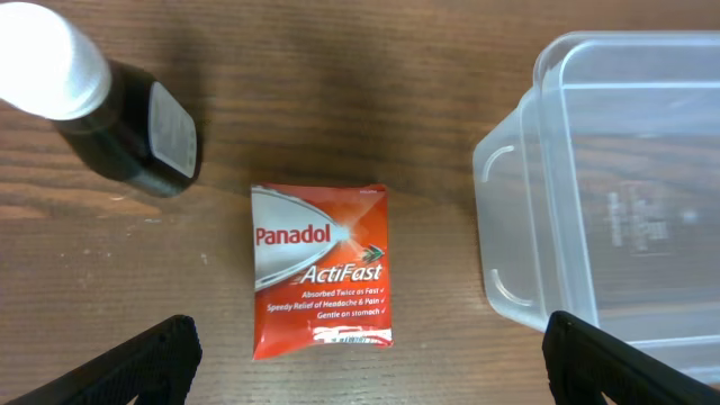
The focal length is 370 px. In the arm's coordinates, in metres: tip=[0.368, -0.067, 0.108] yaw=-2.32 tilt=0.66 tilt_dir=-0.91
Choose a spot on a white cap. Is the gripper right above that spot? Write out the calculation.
White cap: at (51, 62)
Where the gripper would land: (338, 305)
Offset right in the picture: about -0.090 m
Offset up in the picture: about 0.075 m
Picture right, in the arm's axes = (cos(yaw), sin(yaw)) = (cos(-2.32), sin(-2.32)) = (-0.681, -0.732)
Picture up, in the arm's axes = (-sin(yaw), cos(yaw)) = (0.732, -0.681)
Move = offset right * picture right + offset up * picture up = -0.090 * (-0.681, -0.732) + 0.075 * (0.732, -0.681) = (0.116, 0.015) m
Target = tip + move = (0.368, -0.067) + (0.116, 0.015) = (0.484, -0.052) m
Length of the move = sqrt(0.116^2 + 0.015^2) = 0.117 m
Lined up (within 0.02 m)? 0.117 >= 0.02, so no
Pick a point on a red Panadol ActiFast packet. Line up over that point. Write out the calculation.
Red Panadol ActiFast packet: at (323, 268)
Where the gripper would land: (338, 305)
Offset right in the picture: about -0.008 m
Offset up in the picture: about 0.017 m
Picture right, in the arm's axes = (cos(yaw), sin(yaw)) = (cos(-2.32), sin(-2.32)) = (-0.681, -0.732)
Picture up, in the arm's axes = (-sin(yaw), cos(yaw)) = (0.732, -0.681)
Move = offset right * picture right + offset up * picture up = -0.008 * (-0.681, -0.732) + 0.017 * (0.732, -0.681) = (0.018, -0.006) m
Target = tip + move = (0.368, -0.067) + (0.018, -0.006) = (0.386, -0.073) m
Length of the move = sqrt(0.018^2 + (-0.006)^2) = 0.019 m
Lined up before moving (within 0.02 m)? 0.019 < 0.02, so yes
